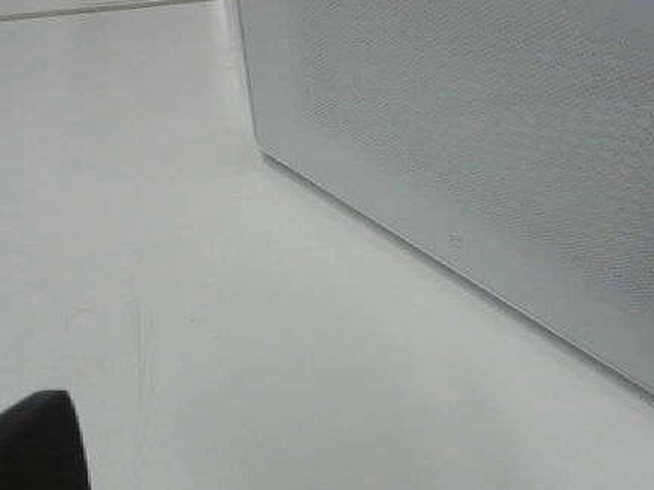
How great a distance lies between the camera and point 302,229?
505 millimetres

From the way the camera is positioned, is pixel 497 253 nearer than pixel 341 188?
Yes

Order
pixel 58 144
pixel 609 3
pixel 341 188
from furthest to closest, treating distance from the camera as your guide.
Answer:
pixel 58 144 > pixel 341 188 > pixel 609 3

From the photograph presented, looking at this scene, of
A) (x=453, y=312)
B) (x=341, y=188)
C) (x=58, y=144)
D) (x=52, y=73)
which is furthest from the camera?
(x=52, y=73)

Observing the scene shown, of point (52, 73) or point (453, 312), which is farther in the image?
point (52, 73)

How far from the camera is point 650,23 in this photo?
0.883 ft

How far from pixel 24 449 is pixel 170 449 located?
0.999 feet

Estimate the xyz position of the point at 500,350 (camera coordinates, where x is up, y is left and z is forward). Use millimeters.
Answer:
(-62, -102, 432)

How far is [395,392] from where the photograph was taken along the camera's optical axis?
1.362ft

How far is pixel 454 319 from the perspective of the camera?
44.8 centimetres

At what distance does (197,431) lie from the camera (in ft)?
1.324

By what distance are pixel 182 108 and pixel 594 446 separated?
0.394m

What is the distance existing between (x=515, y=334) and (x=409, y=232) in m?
0.093

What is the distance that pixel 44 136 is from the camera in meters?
0.578

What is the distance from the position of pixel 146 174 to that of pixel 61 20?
233 mm

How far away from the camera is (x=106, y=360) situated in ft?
1.436

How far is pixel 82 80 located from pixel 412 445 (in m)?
0.412

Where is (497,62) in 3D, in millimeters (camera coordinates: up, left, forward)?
(83, -77, 334)

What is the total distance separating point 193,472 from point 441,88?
231 mm

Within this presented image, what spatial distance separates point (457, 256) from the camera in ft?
1.485

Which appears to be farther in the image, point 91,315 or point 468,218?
point 91,315

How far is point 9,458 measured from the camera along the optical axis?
103 millimetres

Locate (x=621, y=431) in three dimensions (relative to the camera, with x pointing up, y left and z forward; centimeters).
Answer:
(-10.1, -15.8, 39.3)
